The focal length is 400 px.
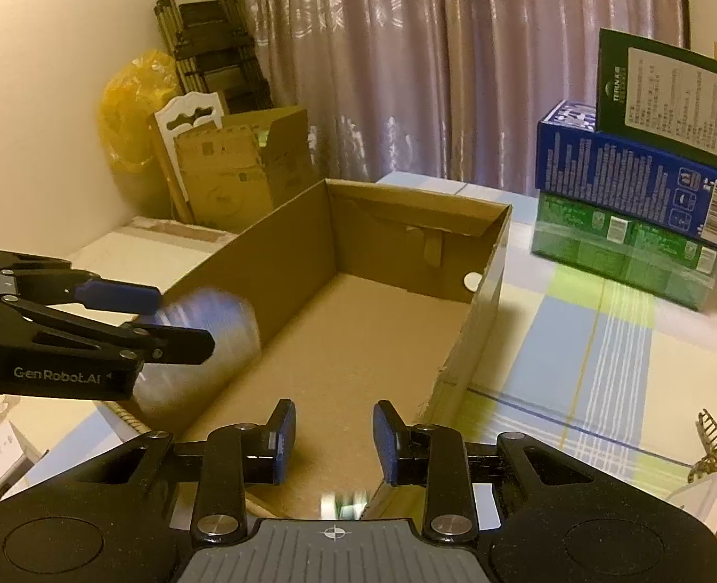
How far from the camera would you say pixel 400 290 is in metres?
0.477

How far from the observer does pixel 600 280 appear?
0.460m

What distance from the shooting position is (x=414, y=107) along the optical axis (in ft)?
4.927

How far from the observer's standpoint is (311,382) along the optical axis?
14.69 inches

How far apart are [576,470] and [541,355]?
338mm

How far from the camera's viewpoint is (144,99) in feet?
3.876

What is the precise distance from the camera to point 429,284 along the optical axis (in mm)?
454

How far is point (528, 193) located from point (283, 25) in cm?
132.1

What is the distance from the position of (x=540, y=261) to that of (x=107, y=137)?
1.537 meters

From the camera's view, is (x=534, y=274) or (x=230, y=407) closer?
(x=230, y=407)

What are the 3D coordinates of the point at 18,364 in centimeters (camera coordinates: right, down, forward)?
(-11.0, 2.2, 9.2)

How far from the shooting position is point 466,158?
1456mm

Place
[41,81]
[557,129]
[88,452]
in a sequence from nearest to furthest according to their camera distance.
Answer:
[88,452]
[557,129]
[41,81]

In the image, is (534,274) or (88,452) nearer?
(88,452)

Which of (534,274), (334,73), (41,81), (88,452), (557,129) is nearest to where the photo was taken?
(88,452)

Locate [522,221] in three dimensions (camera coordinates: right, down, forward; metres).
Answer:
(0.264, -0.114, 0.596)

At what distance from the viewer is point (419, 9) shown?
1230 millimetres

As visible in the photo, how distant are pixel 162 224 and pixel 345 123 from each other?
35.98 inches

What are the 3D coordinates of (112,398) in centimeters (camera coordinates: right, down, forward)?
(-8.9, 3.8, 12.1)

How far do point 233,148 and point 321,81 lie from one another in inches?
29.31

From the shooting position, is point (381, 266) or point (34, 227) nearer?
point (381, 266)

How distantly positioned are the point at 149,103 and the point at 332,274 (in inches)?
47.31

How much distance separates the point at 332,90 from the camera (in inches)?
64.03
